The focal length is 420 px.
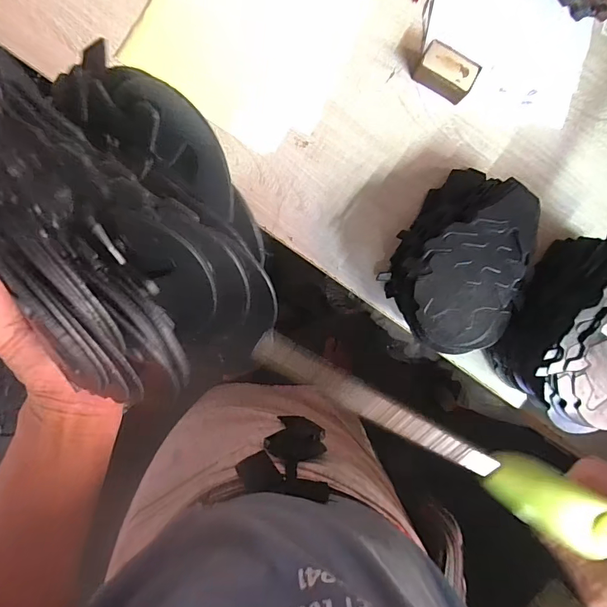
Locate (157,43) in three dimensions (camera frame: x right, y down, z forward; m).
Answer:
(-0.174, -0.308, 0.498)

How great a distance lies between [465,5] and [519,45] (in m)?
0.082

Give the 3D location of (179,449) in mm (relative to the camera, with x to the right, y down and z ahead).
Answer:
(-149, 174, 502)

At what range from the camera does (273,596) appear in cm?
24.1

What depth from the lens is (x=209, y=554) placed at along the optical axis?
0.275 m

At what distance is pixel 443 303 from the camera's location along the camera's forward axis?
43.0cm

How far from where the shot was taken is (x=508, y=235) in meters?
0.423

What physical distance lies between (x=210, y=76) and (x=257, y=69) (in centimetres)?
5.9

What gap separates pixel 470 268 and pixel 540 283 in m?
0.113

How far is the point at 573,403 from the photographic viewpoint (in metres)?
0.406

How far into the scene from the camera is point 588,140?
529mm

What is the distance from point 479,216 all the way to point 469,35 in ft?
0.845

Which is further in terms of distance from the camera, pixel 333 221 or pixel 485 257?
pixel 333 221

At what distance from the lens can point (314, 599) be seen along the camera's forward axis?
0.233 metres

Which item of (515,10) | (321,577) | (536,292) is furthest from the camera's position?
(515,10)

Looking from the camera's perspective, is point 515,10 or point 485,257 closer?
point 485,257

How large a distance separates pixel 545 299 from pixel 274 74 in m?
0.412

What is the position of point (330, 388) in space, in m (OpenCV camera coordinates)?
(0.012, 0.037, 0.183)

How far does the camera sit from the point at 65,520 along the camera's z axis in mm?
278

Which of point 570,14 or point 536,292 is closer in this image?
point 536,292

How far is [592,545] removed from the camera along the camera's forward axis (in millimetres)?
179

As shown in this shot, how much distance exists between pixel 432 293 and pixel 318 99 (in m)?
0.280

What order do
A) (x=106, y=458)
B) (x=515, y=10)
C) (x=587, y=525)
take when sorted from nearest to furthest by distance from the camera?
(x=587, y=525)
(x=106, y=458)
(x=515, y=10)
